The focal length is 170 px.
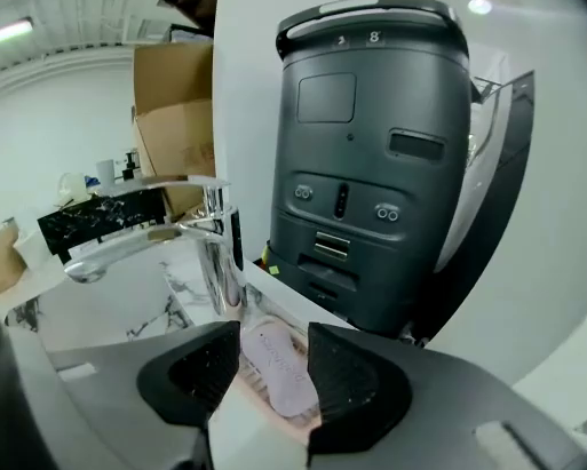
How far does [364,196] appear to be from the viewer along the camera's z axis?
0.393 m

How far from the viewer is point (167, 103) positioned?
483 mm

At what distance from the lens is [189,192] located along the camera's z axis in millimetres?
683

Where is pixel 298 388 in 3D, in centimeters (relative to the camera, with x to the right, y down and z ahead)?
(0.8, 14.6, 13.2)

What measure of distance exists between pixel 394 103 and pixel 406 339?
2.371ft

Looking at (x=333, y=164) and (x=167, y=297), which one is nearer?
(x=167, y=297)

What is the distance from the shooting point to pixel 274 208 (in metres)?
0.594

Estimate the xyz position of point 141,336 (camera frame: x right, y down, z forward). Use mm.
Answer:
(-308, 209, 243)

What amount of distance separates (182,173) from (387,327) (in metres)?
0.979

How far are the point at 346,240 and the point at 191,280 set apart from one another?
373 millimetres

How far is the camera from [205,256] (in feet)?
0.462

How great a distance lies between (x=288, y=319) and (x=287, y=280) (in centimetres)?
47.1

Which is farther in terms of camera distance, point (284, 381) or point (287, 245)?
point (287, 245)

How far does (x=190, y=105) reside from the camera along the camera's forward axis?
557 mm

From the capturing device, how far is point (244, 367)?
14.5 centimetres

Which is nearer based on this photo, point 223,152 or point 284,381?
point 284,381

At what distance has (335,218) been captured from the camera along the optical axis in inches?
17.78

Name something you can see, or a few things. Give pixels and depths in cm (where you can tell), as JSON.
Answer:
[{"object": "chrome tap", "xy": [208, 253], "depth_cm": 13.9}, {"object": "pink soap dish", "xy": [304, 424]}]
